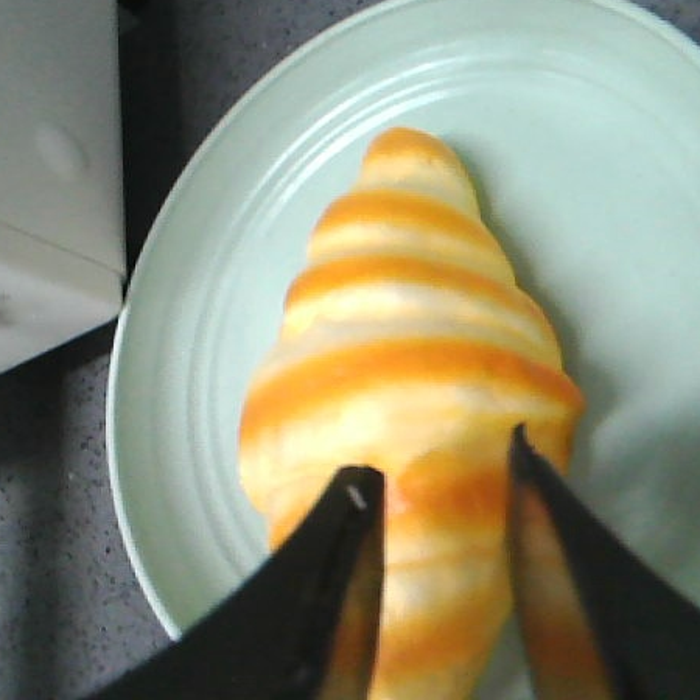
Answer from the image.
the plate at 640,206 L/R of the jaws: right
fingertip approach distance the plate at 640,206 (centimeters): 9.6
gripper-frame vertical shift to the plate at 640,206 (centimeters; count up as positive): 2.6
